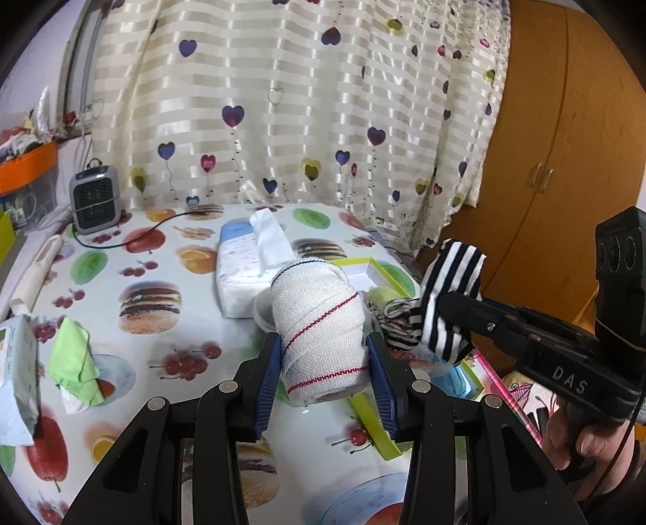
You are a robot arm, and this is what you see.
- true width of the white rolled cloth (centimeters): 4
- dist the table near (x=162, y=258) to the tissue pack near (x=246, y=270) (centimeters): 20
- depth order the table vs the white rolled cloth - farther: table
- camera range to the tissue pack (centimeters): 27
